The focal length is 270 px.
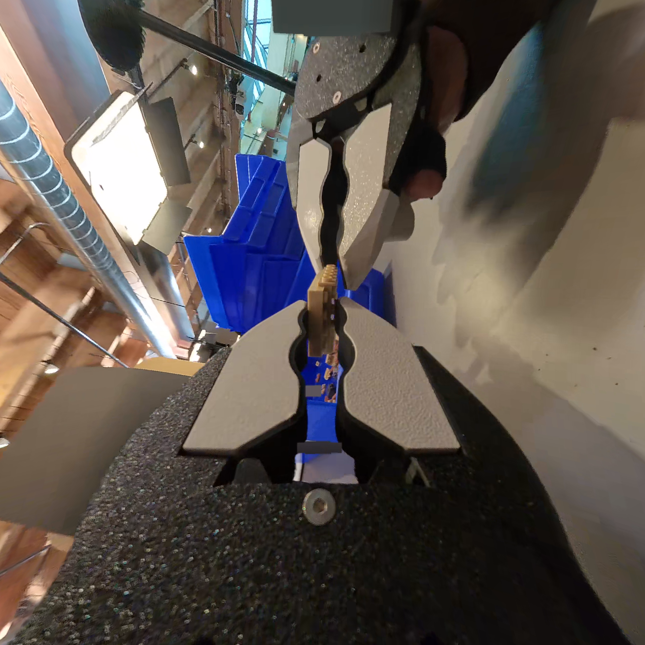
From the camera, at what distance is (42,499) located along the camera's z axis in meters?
0.472

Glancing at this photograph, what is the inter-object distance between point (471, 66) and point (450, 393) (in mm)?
210

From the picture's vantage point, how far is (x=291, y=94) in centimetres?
122.4

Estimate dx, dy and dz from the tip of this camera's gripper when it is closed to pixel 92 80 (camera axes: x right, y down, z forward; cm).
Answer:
(-147.6, -154.9, 159.6)

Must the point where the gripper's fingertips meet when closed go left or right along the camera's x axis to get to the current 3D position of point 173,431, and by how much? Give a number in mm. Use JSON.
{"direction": "left", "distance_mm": 36}

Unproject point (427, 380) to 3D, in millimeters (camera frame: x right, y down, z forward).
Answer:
(32, 17, 81)

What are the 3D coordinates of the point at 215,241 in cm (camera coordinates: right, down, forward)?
(-14.7, -11.1, 37.2)

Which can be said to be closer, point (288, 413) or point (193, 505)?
point (193, 505)

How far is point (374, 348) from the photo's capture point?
3.70 inches

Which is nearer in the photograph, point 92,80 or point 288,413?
point 288,413

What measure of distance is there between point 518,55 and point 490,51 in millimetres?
67

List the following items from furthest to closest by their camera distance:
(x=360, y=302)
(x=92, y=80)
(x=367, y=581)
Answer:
(x=92, y=80)
(x=360, y=302)
(x=367, y=581)

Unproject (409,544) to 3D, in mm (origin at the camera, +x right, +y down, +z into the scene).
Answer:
(14, 37, 45)

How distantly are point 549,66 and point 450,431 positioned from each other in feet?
0.794

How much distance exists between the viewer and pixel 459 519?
48mm

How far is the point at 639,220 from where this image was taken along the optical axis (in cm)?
10.2

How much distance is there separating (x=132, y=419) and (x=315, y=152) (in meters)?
0.610

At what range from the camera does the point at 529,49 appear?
7.65 inches

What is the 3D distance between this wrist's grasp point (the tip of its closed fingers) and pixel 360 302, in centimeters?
14.0

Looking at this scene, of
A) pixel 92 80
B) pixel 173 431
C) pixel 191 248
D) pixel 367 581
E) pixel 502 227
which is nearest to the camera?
pixel 367 581

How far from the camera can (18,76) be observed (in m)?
1.704

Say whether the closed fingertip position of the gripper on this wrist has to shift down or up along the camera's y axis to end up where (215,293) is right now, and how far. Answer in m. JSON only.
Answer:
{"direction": "up", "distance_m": 0.042}

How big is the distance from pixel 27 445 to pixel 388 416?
797mm

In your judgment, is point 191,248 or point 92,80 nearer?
point 191,248

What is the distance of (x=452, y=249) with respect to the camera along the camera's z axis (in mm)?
216

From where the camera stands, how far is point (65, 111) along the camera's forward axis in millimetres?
1974

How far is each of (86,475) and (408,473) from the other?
0.662 meters
